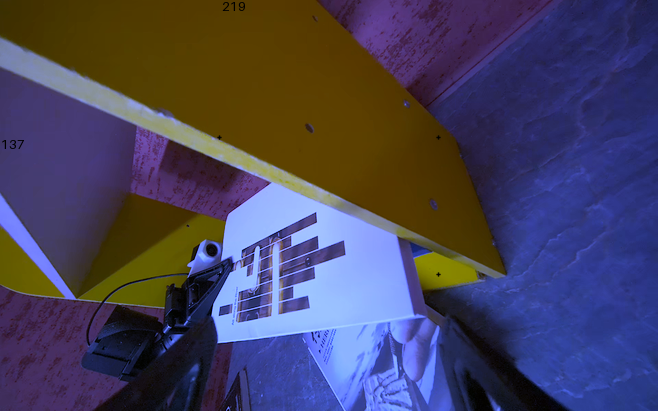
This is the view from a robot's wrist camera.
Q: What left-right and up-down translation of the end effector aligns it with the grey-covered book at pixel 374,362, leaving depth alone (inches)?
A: Just 2.5 in to the right and 8.8 in down.
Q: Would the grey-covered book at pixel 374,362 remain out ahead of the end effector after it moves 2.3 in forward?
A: Yes
